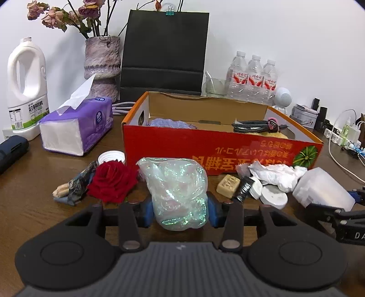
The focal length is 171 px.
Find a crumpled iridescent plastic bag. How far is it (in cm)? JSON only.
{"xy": [176, 193], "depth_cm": 12.5}
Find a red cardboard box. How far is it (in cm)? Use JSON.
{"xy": [205, 148], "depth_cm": 21.1}
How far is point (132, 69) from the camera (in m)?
0.451
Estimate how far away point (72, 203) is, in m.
0.153
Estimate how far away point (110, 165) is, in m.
0.175
